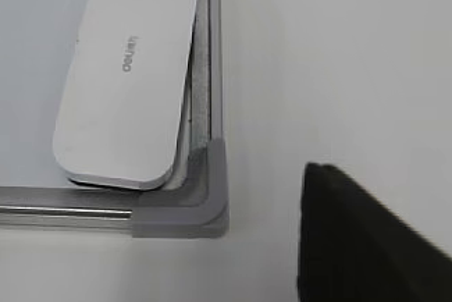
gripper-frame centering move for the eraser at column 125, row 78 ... Left: 0.3 centimeters, down: 8.0 centimeters.
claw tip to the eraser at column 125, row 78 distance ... 24.2 centimeters.
